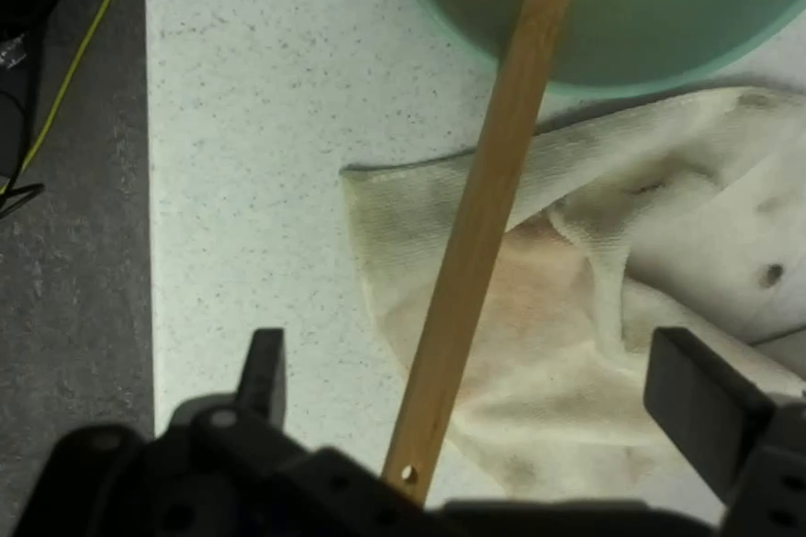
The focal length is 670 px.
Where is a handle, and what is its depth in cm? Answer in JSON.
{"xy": [478, 243], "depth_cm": 19.6}
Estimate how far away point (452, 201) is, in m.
0.314
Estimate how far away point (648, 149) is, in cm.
31.3
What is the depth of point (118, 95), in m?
1.143
